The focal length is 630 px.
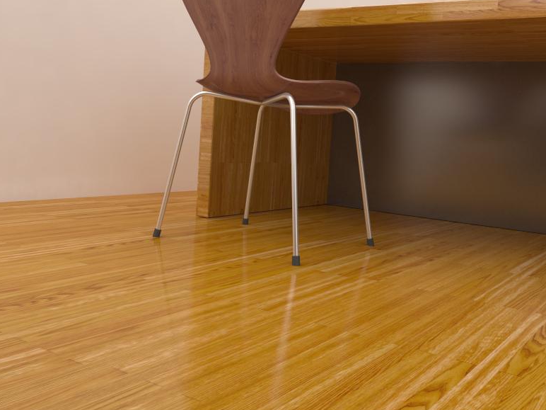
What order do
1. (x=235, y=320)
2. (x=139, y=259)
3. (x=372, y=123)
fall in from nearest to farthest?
(x=235, y=320) → (x=139, y=259) → (x=372, y=123)

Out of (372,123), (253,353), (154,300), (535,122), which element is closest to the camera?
(253,353)

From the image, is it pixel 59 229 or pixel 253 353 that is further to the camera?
pixel 59 229

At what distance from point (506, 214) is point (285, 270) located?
1145mm

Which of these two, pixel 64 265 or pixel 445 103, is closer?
pixel 64 265

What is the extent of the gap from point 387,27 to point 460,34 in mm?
194

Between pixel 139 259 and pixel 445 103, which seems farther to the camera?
pixel 445 103

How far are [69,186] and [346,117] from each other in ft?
3.47

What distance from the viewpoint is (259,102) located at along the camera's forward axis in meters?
1.50

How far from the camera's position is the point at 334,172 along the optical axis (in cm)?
247

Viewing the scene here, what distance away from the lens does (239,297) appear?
1.04 m

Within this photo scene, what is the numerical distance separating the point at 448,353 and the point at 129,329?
1.39 feet

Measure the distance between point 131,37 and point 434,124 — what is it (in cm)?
116

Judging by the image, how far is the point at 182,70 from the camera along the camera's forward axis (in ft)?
8.43

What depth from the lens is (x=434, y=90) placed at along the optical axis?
2.22 meters

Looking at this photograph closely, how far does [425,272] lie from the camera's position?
133cm

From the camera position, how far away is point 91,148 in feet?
7.35

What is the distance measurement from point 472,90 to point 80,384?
5.99ft

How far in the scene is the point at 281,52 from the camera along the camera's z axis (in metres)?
2.12

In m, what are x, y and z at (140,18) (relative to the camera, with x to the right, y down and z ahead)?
(-0.50, -0.70, 2.35)

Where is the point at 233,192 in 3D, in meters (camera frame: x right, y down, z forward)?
(-0.13, -0.04, 2.00)

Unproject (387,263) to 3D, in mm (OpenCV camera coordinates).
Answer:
(256, 130, 1407)

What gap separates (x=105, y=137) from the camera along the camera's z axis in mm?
2282
